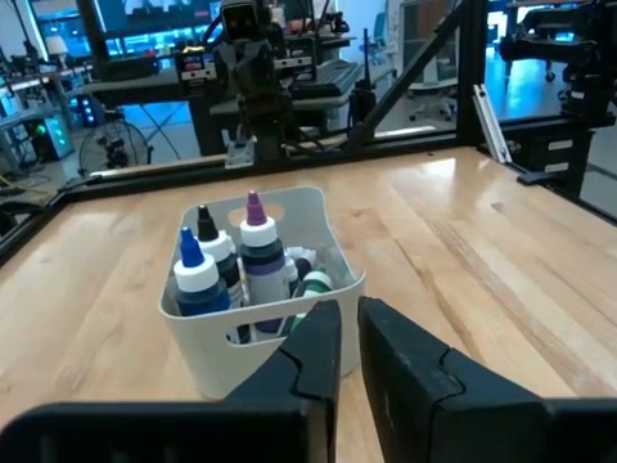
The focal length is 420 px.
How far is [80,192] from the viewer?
2.364 feet

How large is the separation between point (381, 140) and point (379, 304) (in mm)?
720

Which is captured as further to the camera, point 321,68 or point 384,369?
point 321,68

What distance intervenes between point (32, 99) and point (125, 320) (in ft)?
15.384

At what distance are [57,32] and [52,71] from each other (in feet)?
1.420

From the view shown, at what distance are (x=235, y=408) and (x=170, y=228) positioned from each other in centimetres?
57.3

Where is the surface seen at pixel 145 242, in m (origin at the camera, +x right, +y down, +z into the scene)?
(-0.214, 0.015, 0.547)

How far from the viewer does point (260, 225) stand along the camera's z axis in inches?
12.56

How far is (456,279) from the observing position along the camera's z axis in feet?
1.298

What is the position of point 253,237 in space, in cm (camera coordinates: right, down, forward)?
(-4.1, 0.4, 31.7)

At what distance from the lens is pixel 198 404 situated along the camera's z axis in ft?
0.118

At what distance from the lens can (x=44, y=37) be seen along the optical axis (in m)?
4.222

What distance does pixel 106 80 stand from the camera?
1160 millimetres

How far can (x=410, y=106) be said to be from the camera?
3483mm

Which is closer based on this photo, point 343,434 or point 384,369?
point 384,369

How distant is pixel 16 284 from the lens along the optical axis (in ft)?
1.582

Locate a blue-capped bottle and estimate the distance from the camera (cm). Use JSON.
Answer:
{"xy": [190, 278], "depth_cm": 26.3}

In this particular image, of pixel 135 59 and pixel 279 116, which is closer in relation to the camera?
pixel 279 116
